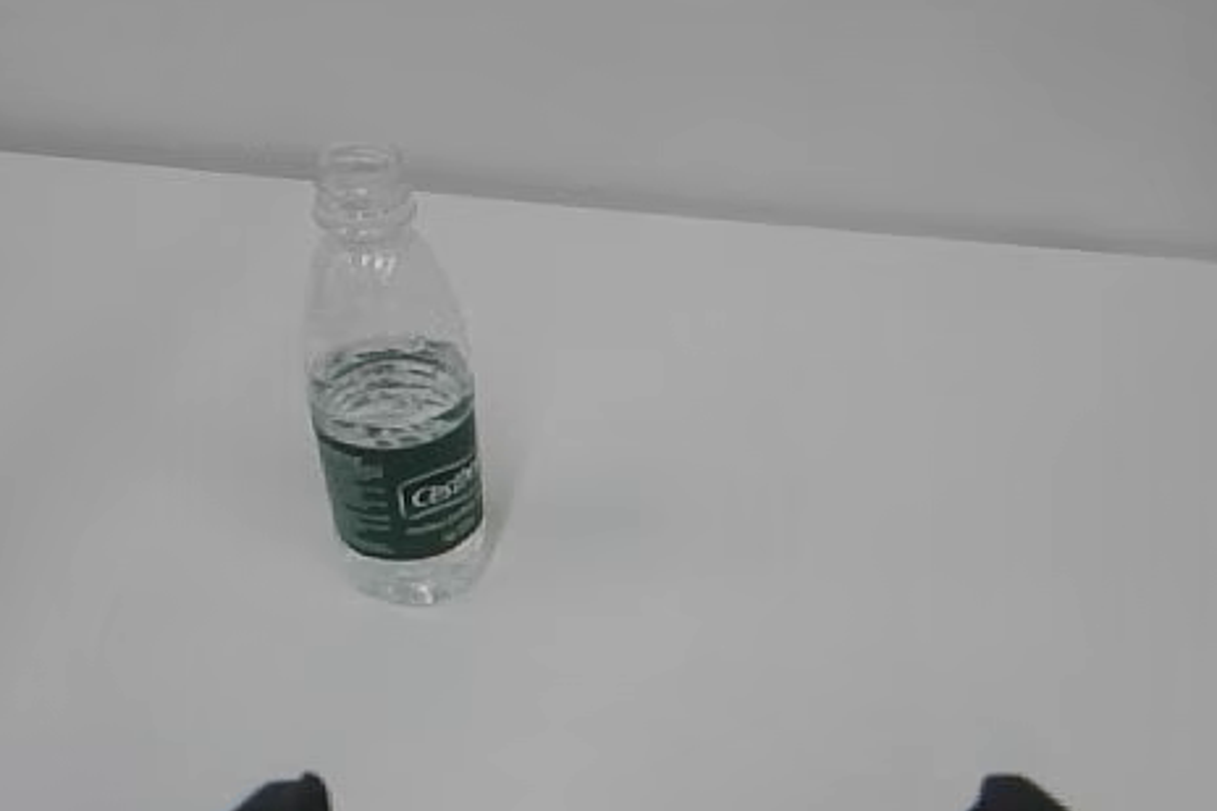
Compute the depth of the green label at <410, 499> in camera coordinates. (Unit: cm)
47.2
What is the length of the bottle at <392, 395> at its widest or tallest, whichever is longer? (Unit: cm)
17.4
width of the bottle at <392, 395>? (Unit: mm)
56
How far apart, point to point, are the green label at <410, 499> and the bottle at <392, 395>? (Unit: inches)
1.6
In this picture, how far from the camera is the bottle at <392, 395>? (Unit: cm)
45.0
